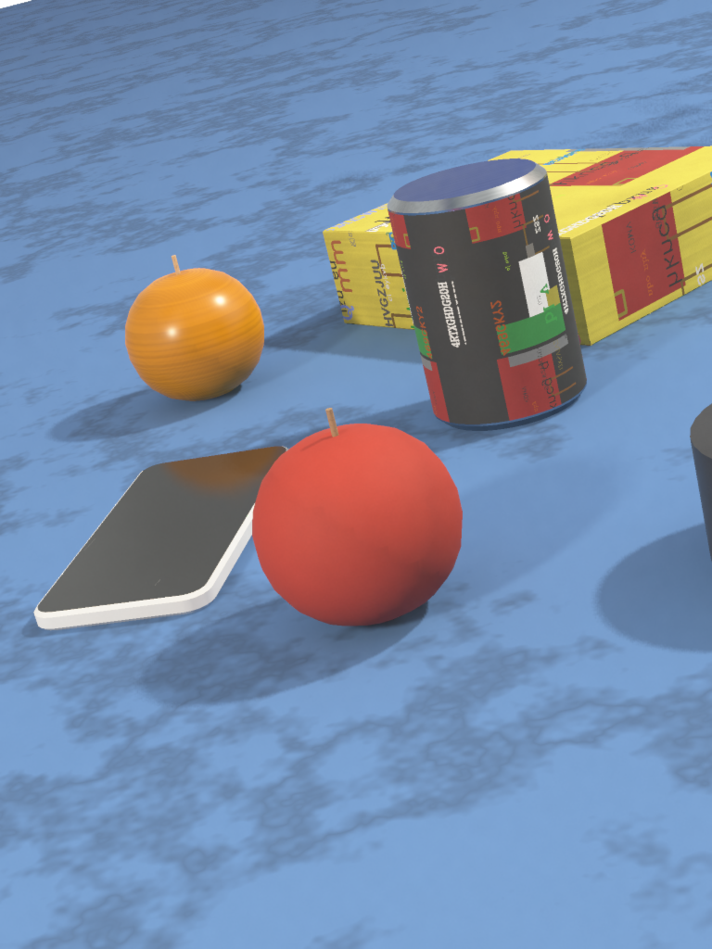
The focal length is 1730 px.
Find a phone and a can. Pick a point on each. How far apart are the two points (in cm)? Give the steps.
Phone: at (162, 543), depth ≈ 73.7 cm
Can: at (489, 294), depth ≈ 76.8 cm
Gap in the image plane ≈ 17.8 cm
Depth gap = 76.8 - 73.7 = 3.1 cm
Straight-line distance = sqrt(gap in the image plane^2 + depth gap^2) = sqrt(17.8^2 + 3.1^2) = 18.1 cm
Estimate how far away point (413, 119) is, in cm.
163.1
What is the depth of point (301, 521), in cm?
60.1
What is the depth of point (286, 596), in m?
0.621
